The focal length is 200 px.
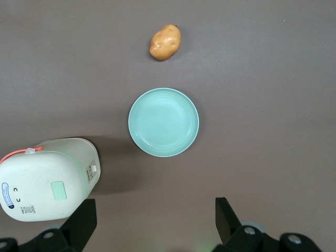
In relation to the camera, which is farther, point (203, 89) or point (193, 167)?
point (193, 167)

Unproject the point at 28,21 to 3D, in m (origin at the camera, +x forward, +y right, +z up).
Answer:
(0.539, -0.382, 0.283)

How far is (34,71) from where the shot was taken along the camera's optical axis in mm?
565

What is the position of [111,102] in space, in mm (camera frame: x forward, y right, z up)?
(583, -169, 70)

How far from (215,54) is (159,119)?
0.240 m

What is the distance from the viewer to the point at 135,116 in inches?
22.69

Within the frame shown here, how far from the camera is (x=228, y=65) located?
1.851 feet

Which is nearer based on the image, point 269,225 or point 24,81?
point 24,81

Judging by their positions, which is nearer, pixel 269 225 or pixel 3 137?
pixel 3 137

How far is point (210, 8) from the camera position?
0.535 meters

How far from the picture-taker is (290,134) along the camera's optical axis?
0.606 m

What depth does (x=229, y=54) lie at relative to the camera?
1.831ft

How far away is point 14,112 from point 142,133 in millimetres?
378

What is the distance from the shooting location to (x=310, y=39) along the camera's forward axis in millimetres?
552

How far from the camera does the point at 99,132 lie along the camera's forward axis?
23.63 inches

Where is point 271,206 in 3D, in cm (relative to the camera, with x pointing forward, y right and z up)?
(65.6, 33.2, -26.4)

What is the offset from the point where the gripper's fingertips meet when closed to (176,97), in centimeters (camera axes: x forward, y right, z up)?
(41.6, 2.8, 13.5)

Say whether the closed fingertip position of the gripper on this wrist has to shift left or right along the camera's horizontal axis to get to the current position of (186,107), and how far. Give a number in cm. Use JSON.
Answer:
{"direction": "right", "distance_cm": 5.6}

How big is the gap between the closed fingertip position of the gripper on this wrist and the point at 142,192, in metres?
0.518

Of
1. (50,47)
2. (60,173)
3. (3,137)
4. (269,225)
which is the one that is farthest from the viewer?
(269,225)

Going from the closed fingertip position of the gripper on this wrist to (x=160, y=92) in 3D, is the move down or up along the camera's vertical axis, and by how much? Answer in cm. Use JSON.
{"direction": "up", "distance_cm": 14.9}

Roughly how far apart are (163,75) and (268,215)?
564mm

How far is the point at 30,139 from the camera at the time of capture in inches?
23.77

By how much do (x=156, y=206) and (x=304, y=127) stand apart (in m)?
0.518

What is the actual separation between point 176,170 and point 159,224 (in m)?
0.198

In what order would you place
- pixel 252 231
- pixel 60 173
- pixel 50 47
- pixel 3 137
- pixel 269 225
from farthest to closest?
pixel 269 225 > pixel 3 137 > pixel 50 47 > pixel 60 173 > pixel 252 231

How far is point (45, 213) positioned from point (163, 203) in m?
0.331
